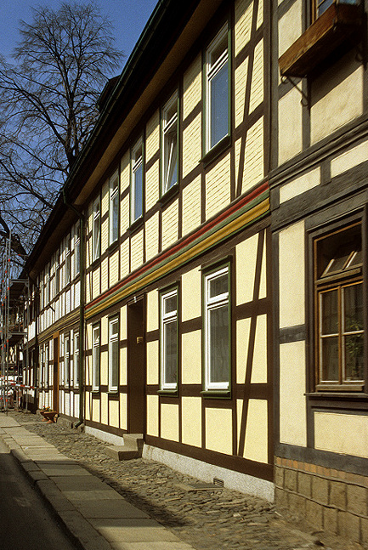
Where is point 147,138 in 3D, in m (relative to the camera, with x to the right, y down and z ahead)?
(-0.65, -2.44, 14.30)

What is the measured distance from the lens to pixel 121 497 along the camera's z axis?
28.6 ft

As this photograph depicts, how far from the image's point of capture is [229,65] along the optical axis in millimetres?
9750

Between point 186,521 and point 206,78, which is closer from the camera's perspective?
point 186,521

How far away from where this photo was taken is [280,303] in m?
7.79

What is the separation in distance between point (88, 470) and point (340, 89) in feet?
23.3

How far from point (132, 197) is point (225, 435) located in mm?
7057

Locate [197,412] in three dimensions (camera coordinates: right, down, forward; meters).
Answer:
(0.18, 1.82, 10.58)

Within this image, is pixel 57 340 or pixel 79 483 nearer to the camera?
pixel 79 483

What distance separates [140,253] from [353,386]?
27.8 feet

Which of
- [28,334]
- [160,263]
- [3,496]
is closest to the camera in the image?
[3,496]

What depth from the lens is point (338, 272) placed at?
22.1 feet

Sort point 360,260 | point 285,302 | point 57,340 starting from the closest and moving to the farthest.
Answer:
point 360,260 < point 285,302 < point 57,340

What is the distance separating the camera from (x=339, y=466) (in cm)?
642

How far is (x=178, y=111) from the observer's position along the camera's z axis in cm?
1213

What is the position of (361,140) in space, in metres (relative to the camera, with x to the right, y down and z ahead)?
(1.41, -1.06, 6.37)

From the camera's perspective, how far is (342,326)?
6.67m

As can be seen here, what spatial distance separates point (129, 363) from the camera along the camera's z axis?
595 inches

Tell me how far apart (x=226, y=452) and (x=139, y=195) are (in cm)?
673

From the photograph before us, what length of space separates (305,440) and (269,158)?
116 inches

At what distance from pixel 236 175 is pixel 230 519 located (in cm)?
398

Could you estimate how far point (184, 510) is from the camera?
799 cm

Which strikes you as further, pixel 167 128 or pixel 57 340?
pixel 57 340
